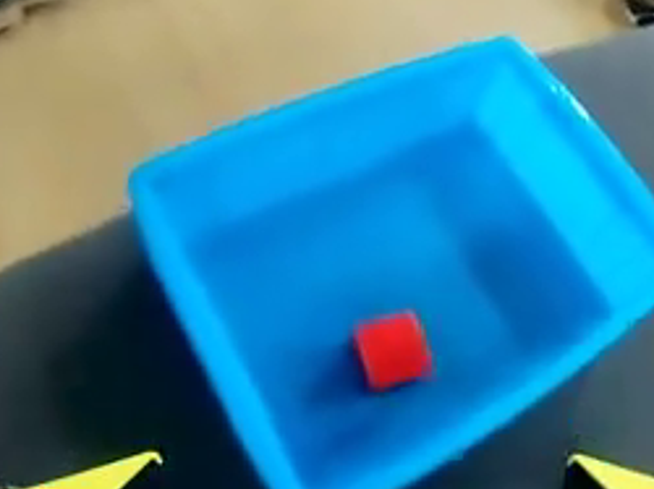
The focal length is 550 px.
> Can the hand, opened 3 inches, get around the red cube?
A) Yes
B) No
A
